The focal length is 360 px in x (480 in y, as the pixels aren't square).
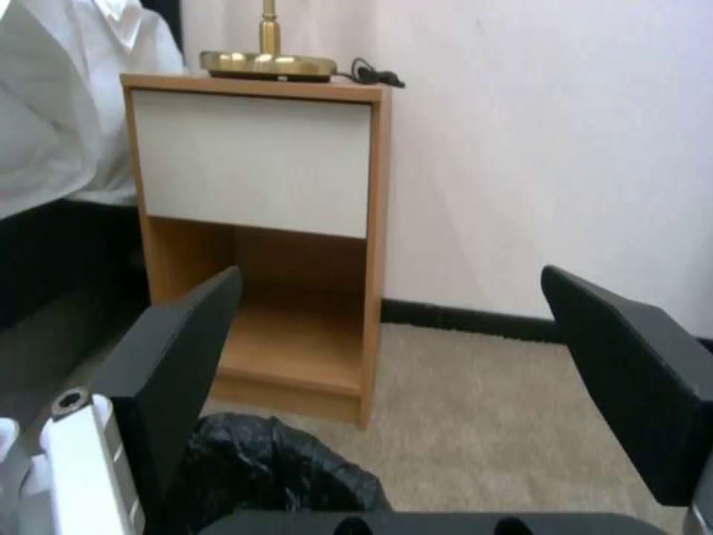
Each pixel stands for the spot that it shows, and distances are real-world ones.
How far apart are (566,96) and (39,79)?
2.817 ft

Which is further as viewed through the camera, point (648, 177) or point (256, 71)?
point (648, 177)

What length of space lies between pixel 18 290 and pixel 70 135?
192 mm

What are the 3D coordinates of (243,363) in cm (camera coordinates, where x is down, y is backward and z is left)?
(13.0, -67.7, 21.3)

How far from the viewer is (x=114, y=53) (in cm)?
61.3

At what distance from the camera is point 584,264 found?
83.7 centimetres

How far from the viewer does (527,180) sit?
804 mm

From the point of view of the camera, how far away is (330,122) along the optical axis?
507 mm

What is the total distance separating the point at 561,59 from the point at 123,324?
106.1 centimetres

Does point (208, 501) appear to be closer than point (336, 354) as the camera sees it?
Yes

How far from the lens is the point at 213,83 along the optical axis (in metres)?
0.509

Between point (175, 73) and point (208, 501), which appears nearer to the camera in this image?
point (208, 501)

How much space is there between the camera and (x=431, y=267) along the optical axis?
892 mm

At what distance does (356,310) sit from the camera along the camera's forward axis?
83.6cm

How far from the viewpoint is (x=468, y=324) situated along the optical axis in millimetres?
912

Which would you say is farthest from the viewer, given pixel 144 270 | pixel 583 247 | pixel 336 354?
pixel 144 270

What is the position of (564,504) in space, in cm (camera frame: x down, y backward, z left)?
(27.1, -55.7, -31.8)

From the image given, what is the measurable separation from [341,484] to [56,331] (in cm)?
70.2

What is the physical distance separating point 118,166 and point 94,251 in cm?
12.2

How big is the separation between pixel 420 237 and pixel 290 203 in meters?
0.409

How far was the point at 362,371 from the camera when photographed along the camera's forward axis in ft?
2.049

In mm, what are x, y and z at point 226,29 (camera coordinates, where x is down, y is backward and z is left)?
(-401, -804, 294)

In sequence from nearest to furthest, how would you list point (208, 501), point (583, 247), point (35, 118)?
point (208, 501)
point (35, 118)
point (583, 247)
